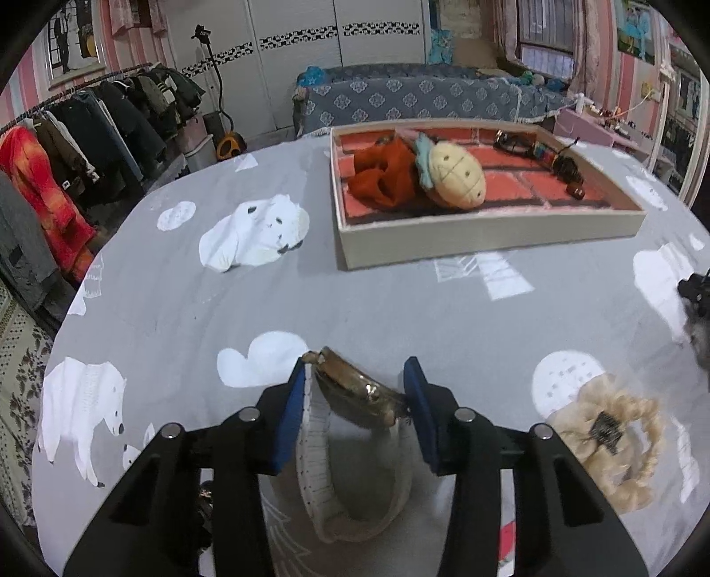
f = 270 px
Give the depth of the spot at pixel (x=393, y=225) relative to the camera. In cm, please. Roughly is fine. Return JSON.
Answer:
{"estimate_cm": 16}
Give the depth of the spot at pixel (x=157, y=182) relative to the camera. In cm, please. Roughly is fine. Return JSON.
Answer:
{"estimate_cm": 147}
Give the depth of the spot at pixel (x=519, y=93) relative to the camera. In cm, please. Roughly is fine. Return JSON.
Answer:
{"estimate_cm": 112}
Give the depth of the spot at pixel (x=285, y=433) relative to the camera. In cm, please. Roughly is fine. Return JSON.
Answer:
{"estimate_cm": 7}
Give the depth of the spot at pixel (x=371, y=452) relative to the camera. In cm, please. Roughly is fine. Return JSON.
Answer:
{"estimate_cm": 11}
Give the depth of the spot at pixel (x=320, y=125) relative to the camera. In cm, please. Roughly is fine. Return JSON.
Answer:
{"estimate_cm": 121}
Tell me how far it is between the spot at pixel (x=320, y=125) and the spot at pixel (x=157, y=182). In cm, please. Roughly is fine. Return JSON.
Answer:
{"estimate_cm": 127}
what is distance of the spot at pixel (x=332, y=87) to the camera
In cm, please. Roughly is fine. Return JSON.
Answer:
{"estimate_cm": 108}
